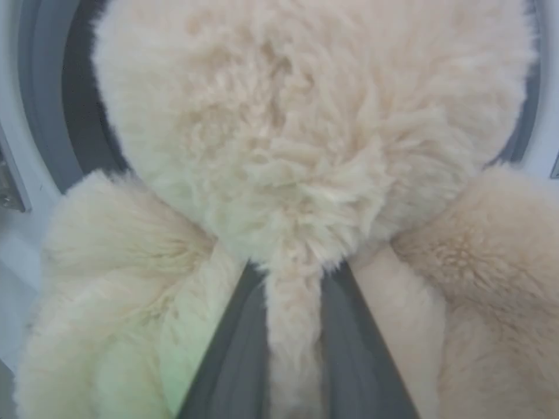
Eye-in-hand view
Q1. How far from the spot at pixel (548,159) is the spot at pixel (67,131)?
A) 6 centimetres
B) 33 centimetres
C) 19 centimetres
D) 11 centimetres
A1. B)

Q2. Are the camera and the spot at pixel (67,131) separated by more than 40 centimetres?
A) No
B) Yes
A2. A)

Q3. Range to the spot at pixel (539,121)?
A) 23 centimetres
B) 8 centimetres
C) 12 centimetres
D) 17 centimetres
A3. D)

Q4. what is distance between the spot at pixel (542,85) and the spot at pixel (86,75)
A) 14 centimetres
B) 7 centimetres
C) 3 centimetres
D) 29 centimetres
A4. D)

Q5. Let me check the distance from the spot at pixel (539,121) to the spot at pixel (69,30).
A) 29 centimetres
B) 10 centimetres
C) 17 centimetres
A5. A)

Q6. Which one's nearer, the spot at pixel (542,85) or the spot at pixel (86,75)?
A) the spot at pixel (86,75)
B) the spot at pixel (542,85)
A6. B)

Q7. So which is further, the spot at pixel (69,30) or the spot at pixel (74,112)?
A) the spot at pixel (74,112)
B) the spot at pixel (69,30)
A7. A)

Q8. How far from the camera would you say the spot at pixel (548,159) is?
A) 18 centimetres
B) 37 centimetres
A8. A)

